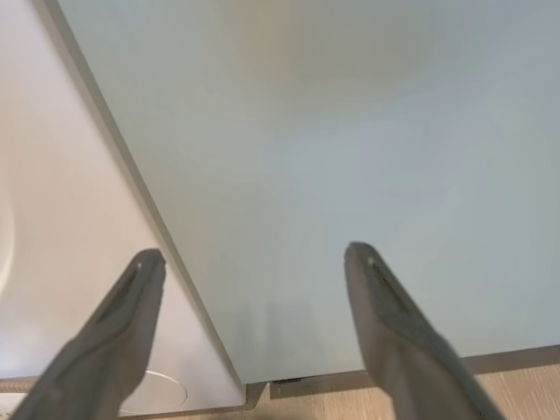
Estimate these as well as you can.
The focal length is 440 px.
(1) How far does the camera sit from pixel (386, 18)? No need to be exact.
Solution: I'd estimate 230 millimeters.
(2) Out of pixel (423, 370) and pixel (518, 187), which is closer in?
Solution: The closer one is pixel (423, 370).
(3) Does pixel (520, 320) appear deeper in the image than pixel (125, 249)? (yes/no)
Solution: Yes
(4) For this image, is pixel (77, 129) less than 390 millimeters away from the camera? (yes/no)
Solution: Yes
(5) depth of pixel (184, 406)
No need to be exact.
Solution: I'd say 509 millimeters.
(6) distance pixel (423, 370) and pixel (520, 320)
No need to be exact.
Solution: That's roughly 408 millimeters.
